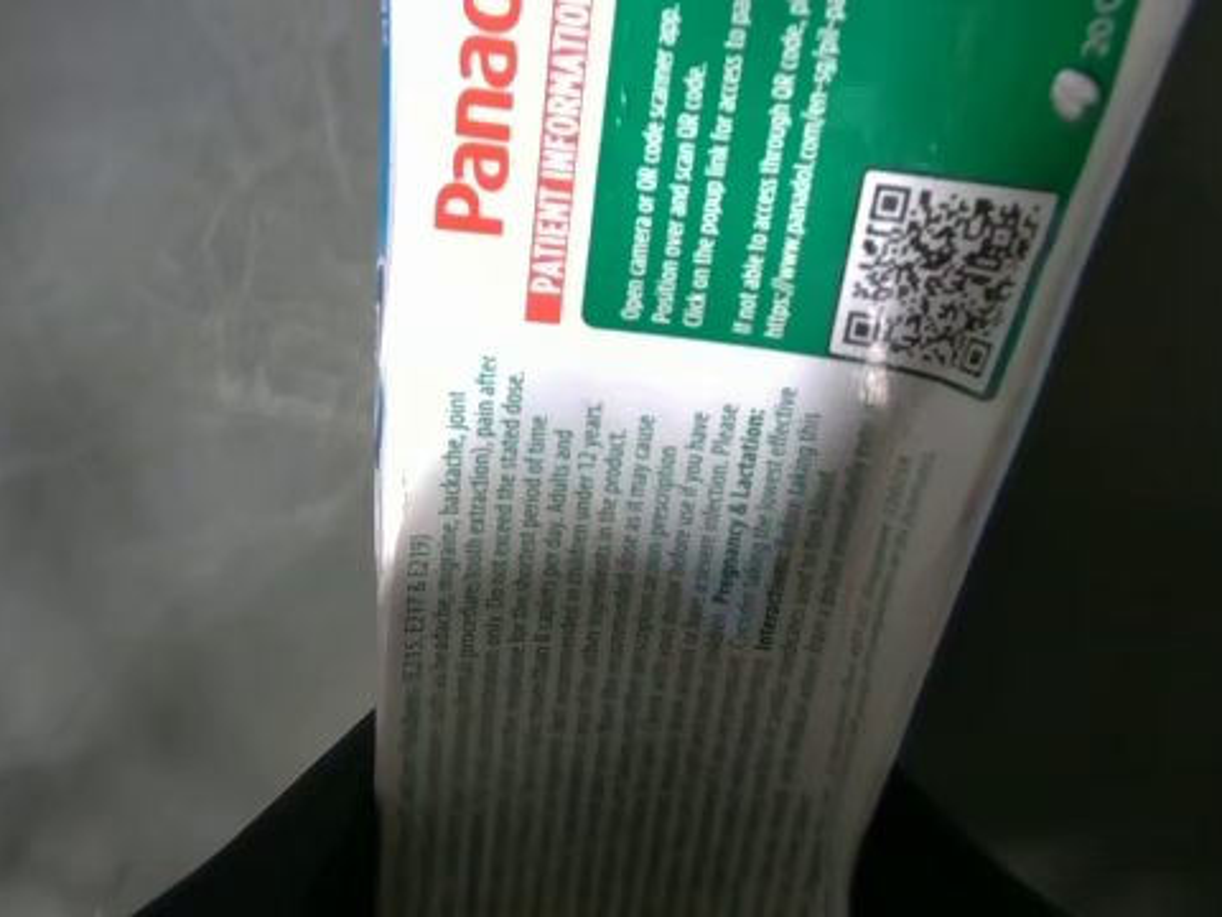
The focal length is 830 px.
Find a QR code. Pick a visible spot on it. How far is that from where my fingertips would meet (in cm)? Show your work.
Where the fingertips would meet: pixel (599, 752), depth ≈ 9.5 cm
QR code: pixel (948, 238), depth ≈ 5.6 cm
Ahead = object depth − fingertip depth = 5.6 − 9.5 = -3.9 cm
Right of the fingertips ≈ 2.4 cm
Down from the fingertips ≈ -4.9 cm
Distance = √(ahead² + right² + down²) = √((-3.9)² + 2.4² + (-4.9)²) = 6.7 cm
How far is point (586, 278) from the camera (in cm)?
5.8
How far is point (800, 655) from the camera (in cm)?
6.6
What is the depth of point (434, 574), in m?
0.07
